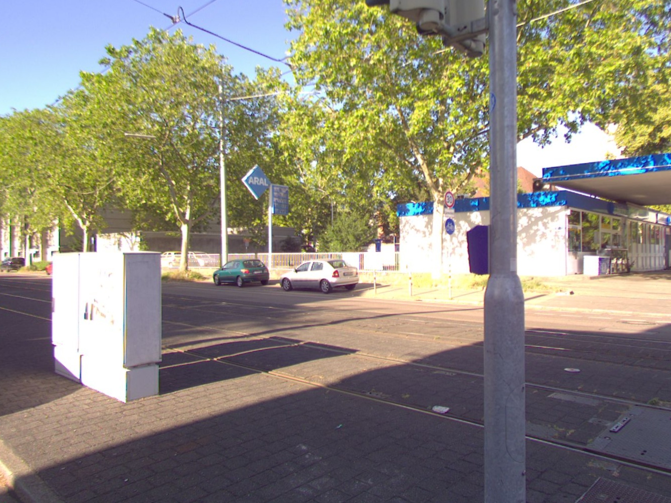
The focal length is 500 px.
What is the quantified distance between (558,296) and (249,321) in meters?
11.3

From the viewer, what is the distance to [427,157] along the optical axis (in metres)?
20.9

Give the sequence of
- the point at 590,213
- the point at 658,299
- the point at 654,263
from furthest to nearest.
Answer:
the point at 654,263 → the point at 590,213 → the point at 658,299

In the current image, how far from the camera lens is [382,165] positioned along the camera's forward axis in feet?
87.9

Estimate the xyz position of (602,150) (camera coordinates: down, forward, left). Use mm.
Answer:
(-11989, 58717, -32703)

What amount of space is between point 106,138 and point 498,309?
26.4 metres

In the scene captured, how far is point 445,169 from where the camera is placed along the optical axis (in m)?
20.0

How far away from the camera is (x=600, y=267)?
22.6 metres

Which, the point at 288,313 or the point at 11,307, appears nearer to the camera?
the point at 288,313

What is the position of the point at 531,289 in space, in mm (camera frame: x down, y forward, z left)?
(1356, 17943, -7238)

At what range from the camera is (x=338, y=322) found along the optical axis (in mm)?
10245

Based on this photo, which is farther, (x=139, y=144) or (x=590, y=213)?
(x=139, y=144)

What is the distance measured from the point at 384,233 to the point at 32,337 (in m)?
64.0

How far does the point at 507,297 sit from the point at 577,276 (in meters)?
6.69

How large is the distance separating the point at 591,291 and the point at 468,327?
10859 mm

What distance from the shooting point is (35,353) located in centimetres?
755

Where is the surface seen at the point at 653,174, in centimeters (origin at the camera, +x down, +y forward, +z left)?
(-320, 2031, -1354)

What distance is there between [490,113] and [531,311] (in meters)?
13.1

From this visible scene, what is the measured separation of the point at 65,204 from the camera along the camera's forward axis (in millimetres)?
45688

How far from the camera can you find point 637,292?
1667 cm

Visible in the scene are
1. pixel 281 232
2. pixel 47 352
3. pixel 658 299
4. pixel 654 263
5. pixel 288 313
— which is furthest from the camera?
pixel 281 232

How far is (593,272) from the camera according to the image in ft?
74.5

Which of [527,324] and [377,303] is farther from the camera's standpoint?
[377,303]
